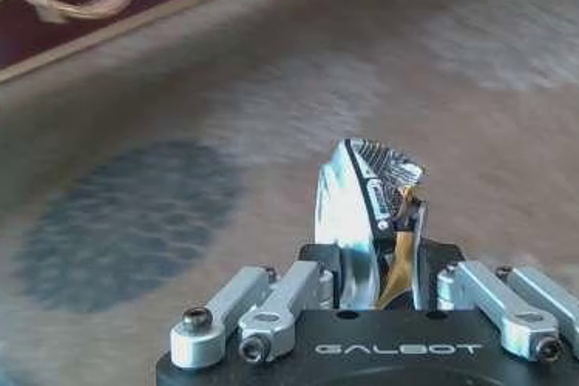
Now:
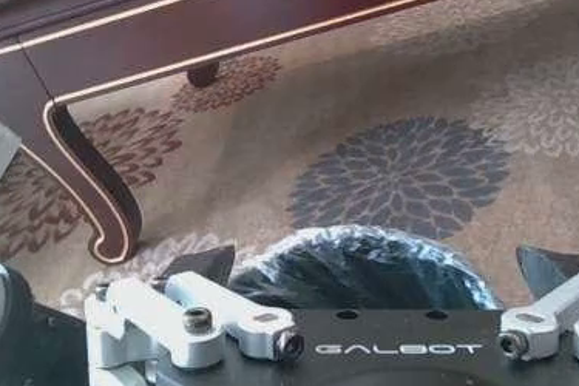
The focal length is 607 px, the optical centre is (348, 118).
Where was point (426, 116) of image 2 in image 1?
[161, 140]
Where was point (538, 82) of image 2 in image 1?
[265, 87]
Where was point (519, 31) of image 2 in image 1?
[245, 35]
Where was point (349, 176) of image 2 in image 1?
[82, 223]
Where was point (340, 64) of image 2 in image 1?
[64, 94]
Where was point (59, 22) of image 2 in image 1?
out of view
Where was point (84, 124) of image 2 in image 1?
out of view
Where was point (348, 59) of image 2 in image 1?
[72, 87]
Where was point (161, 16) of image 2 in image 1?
out of view
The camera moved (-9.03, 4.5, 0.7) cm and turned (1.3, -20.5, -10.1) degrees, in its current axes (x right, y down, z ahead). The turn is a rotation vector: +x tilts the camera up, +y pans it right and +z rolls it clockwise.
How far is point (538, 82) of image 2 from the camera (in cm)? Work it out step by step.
Match in image 1: (265, 87)
Lens distortion: small
Corrected for the turn = (265, 87) rotated by (-1.3, 20.5, 10.1) degrees = (489, 106)
Disparity in x = 489 - 538 = -49 px
Pixels from centre = 489 - 348 = 141 px
Depth = (focal length × move right - pixels from centre × move ahead) / disparity = (607 × (-9.03) - 141 × 0.7) / (-49) = (-5481.21 - 98.7) / (-49) = -5579.91 / (-49) = 113.9 cm
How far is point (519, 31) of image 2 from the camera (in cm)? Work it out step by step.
Match in image 1: (245, 35)
Lens distortion: small
Corrected for the turn = (245, 35) rotated by (-1.3, 20.5, 10.1) degrees = (479, 51)
Disparity in x = 479 - 519 = -40 px
Pixels from centre = 479 - 348 = 131 px
Depth = (focal length × move right - pixels from centre × move ahead) / disparity = (607 × (-9.03) - 131 × 0.7) / (-40) = (-5481.21 - 91.7) / (-40) = -5572.91 / (-40) = 139.3 cm
